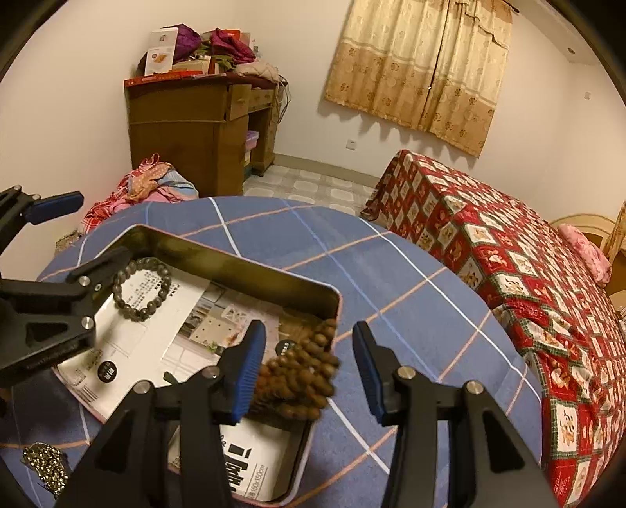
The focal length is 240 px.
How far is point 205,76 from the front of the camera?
69.3cm

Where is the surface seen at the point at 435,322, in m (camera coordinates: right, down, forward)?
(0.138, 0.060, 0.223)

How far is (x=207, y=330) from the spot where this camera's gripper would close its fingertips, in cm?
9.4

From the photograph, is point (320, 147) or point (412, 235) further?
point (320, 147)

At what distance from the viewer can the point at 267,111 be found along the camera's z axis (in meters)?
1.467

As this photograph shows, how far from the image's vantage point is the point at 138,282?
189 millimetres

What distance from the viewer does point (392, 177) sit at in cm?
125.4

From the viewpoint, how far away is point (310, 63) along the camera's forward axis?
1.455m

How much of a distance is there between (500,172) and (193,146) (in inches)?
105.70

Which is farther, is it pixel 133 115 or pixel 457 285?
pixel 133 115

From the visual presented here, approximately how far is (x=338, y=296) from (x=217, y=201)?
0.734ft

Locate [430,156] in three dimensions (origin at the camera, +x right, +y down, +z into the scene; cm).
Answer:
(117.2, -102.8, 184.9)

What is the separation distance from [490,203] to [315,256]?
93.6cm

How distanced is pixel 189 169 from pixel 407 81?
1775 mm

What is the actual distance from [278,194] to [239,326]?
5.280 ft

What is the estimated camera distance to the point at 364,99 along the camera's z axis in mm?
1584

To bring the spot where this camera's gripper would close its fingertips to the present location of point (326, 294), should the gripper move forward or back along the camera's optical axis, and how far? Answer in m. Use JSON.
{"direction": "forward", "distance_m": 0.050}

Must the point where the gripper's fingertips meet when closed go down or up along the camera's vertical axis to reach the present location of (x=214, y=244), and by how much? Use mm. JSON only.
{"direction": "up", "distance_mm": 61}

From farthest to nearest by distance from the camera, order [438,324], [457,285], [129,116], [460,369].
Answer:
[129,116] → [457,285] → [438,324] → [460,369]

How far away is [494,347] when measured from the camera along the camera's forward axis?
0.201 meters

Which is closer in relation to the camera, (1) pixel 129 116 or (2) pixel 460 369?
(2) pixel 460 369

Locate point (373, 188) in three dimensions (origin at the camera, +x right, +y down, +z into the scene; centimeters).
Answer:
(64.4, -73.9, 214.2)

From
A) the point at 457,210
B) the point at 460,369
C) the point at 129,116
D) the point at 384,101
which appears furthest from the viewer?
the point at 384,101

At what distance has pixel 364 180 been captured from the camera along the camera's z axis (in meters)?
2.126

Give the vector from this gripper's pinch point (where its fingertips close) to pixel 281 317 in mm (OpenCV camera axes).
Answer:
(-21, 7, 70)

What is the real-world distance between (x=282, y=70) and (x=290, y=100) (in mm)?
301

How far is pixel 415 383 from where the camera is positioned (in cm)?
6.3
